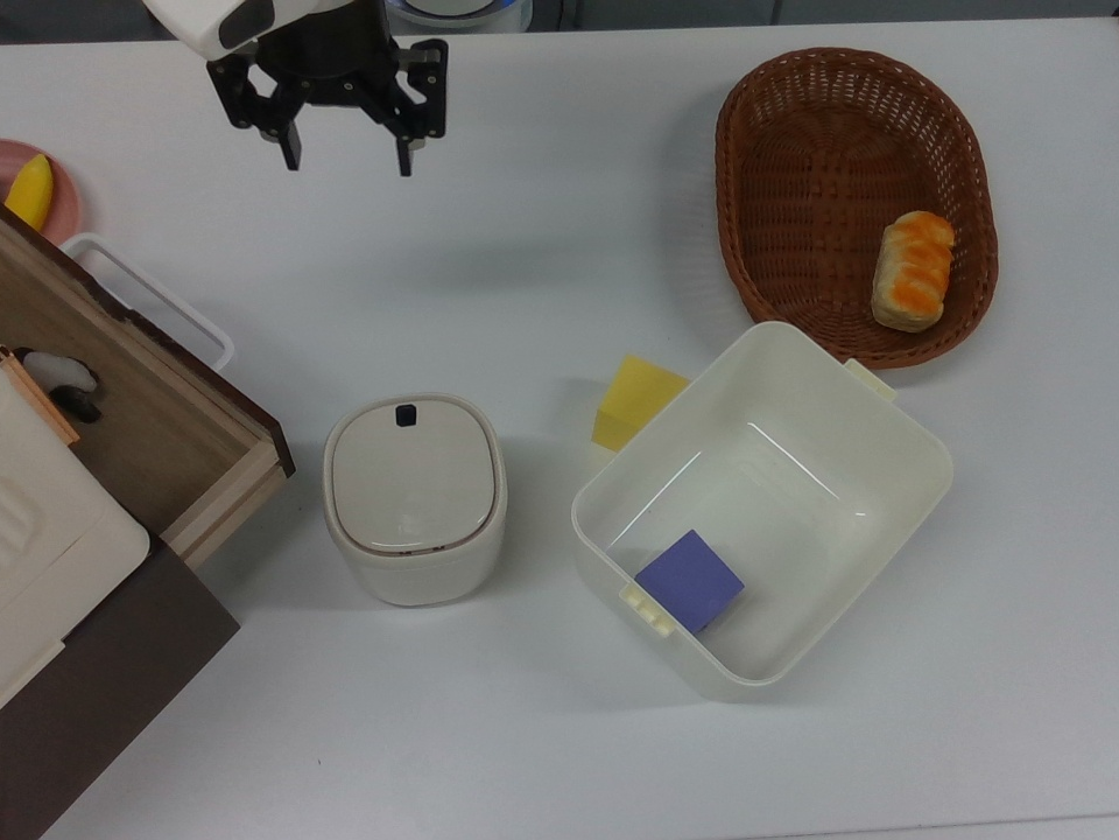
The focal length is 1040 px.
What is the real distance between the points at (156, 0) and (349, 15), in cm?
9.8
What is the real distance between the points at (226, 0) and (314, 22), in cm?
6.0
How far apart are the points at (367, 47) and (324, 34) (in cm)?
3.2
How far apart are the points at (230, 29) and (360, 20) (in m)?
0.079
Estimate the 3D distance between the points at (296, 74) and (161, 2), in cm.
9.3
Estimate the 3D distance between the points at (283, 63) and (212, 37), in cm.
7.7
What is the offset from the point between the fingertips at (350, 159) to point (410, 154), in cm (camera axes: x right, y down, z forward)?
4.3, 0.2, -1.8
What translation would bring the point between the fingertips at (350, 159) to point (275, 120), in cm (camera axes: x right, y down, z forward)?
-3.8, -1.1, -5.2
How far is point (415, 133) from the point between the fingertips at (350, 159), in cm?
6.6
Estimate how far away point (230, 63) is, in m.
0.612
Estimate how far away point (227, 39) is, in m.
0.506
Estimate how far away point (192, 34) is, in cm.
49.3
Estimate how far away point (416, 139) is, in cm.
67.1
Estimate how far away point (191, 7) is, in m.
0.493
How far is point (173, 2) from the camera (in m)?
0.495
